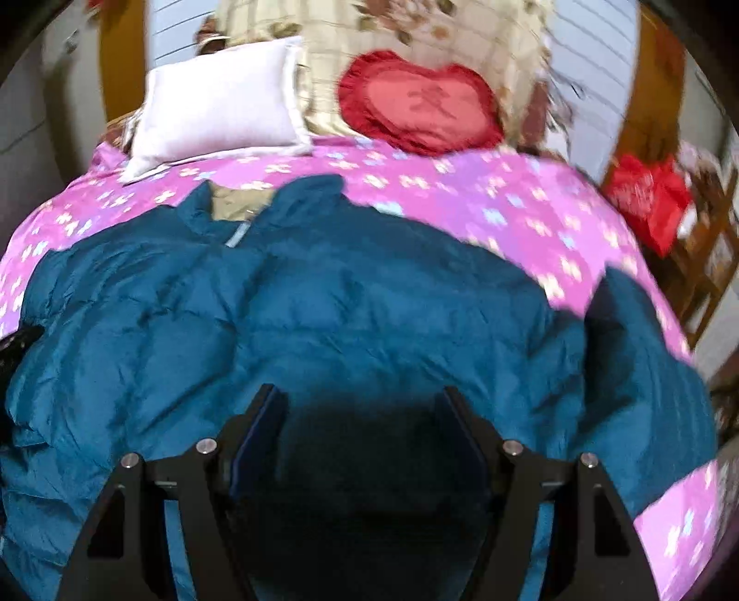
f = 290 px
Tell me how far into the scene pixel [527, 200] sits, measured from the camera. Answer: Pixel [527, 200] sits 16.0 inches from the camera.
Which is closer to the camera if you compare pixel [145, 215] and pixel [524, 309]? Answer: Measured from the camera, the closer of pixel [145, 215] and pixel [524, 309] is pixel [524, 309].
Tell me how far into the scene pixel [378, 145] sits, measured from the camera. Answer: In camera coordinates, pixel [378, 145] has a depth of 23.0 inches.
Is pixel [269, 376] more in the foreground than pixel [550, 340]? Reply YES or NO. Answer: YES
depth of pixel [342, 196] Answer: The depth of pixel [342, 196] is 10.6 inches.
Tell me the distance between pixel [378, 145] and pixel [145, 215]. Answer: As the crow flies, pixel [378, 145] to pixel [145, 215] is 21.1 inches.
